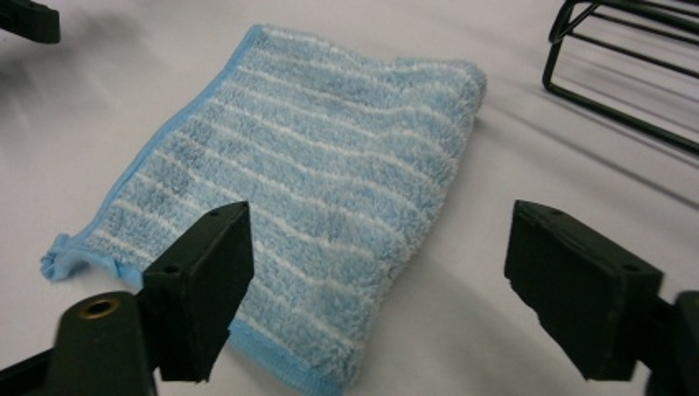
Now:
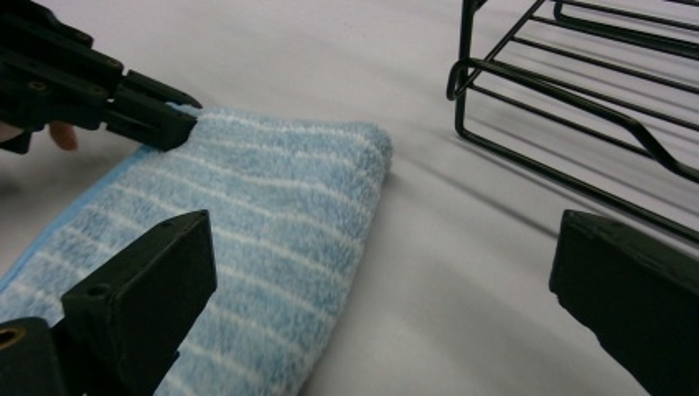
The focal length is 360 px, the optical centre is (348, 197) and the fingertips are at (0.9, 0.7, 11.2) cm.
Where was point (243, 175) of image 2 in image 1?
[346, 100]
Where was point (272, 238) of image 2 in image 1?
[376, 152]
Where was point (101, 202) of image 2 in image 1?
[203, 113]
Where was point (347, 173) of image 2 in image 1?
[451, 99]
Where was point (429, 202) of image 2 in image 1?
[514, 143]
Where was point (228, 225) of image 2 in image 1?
[331, 140]
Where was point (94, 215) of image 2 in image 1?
[199, 124]
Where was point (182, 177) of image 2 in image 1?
[283, 101]
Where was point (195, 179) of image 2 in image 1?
[296, 103]
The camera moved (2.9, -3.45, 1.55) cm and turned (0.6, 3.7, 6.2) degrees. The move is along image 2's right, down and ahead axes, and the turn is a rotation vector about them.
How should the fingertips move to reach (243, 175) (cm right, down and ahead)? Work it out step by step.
Match in image 1: (346, 100)
Lens distortion: small
Without the rotation = (346, 100) rotated by (-0.6, -3.7, -6.2) degrees = (313, 106)
Parallax in x = 313 - 243 = 70 px
Pixels from centre = 313 - 348 = -35 px
Depth = (focal length · move right - pixels from centre · move ahead) / parallax = (360 · 2.9 - (-35) · 1.55) / 70 = (1044 - (-54.25)) / 70 = 1098.25 / 70 = 15.7 cm
Right of the camera = (x - centre x) · depth / focal length = (243 - 348) · 15.7 / 360 = -4.6 cm
Down from the camera = (y - centre y) · depth / focal length = (175 - 197) · 15.7 / 360 = -1.0 cm
Offset = (right, down, depth) - fingertips = (-4.6, -1.0, 15.7) - (0.9, 0.7, 11.2) = (-5.5, -1.7, 4.5) cm
Between the fingers? no
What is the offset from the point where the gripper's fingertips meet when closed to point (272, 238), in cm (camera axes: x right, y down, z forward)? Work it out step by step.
Match in image 1: (376, 152)
Lens distortion: small
Without the rotation = (376, 152) rotated by (-0.6, -3.7, -6.2) degrees = (348, 154)
Parallax in y = 154 - 238 = -84 px
Pixels from centre = 154 - 197 = -43 px
Depth = (focal length · move down - pixels from centre · move ahead) / parallax = (360 · (-3.45) - (-43) · 1.55) / (-84) = (-1242 - (-66.65)) / (-84) = -1175.35 / (-84) = 14.0 cm
Right of the camera = (x - centre x) · depth / focal length = (272 - 348) · 14.0 / 360 = -3.0 cm
Down from the camera = (y - centre y) · depth / focal length = (238 - 197) · 14.0 / 360 = 1.6 cm
Offset = (right, down, depth) - fingertips = (-3.0, 1.6, 14.0) - (0.9, 0.7, 11.2) = (-3.9, 0.9, 2.8) cm
Between the fingers? no
